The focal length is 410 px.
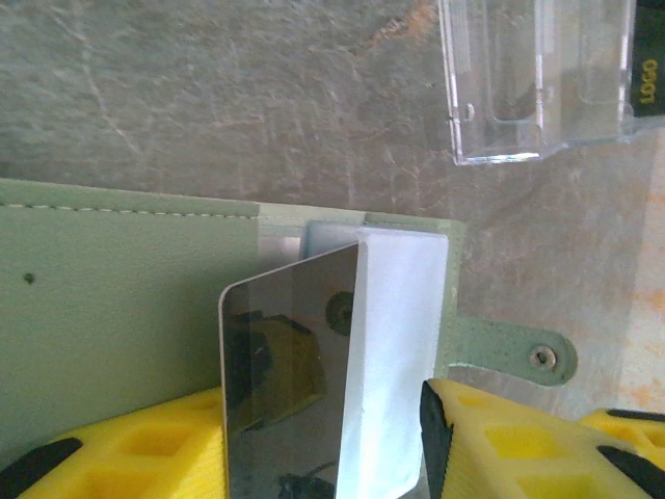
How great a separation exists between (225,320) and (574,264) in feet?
1.03

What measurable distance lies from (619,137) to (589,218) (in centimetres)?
20.3

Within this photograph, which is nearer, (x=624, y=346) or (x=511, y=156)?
(x=511, y=156)

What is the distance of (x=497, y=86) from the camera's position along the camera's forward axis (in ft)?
0.56

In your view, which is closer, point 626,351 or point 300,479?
point 300,479

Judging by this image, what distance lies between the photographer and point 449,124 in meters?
0.16

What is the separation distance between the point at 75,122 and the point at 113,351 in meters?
0.04

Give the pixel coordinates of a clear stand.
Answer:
[539,83]

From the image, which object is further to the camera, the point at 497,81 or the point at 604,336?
the point at 604,336

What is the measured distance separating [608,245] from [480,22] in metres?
0.33

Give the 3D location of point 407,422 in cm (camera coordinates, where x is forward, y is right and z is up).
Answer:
(13.6, 2.7, -5.8)

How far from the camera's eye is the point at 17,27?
0.208ft

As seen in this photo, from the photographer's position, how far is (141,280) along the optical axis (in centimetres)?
8.2

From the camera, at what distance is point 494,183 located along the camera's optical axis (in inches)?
7.55

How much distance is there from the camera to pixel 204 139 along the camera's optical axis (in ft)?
0.29

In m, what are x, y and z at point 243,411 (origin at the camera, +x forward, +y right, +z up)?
(0.077, -0.016, -0.031)

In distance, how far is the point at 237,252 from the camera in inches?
3.82

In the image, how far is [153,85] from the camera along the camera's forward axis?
7.9 cm
